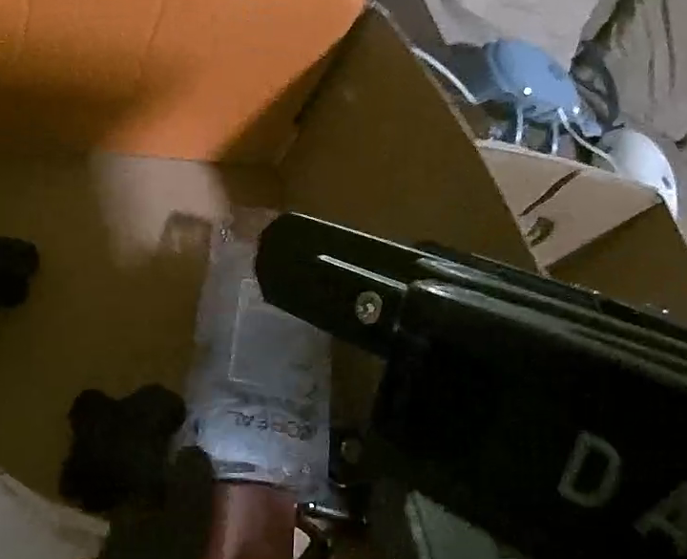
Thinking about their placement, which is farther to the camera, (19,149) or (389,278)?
(19,149)

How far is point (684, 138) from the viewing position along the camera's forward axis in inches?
52.54

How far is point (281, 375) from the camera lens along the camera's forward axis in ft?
0.562

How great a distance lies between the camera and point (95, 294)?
0.609 ft

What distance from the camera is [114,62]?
17.7 cm

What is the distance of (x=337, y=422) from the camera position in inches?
8.03

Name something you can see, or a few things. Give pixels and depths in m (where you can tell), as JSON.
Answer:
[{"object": "open cardboard box", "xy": [18, 17], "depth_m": 0.146}, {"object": "clear plastic bottle", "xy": [257, 390]}, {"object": "copper cap", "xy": [247, 533], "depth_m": 0.142}]

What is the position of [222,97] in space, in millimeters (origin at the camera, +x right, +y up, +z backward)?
(-44, 68, -211)

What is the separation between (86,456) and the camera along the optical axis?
0.144 metres

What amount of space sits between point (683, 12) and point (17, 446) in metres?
1.339

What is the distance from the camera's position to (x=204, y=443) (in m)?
0.155

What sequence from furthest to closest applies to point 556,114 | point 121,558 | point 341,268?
point 556,114 → point 341,268 → point 121,558

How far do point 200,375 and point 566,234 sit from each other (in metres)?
0.290

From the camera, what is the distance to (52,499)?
14.4 cm

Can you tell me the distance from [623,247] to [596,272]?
0.091 feet

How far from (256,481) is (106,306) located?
0.079m

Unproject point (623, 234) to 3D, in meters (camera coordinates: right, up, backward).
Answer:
(0.201, 0.034, -0.391)

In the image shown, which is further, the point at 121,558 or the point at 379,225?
the point at 379,225
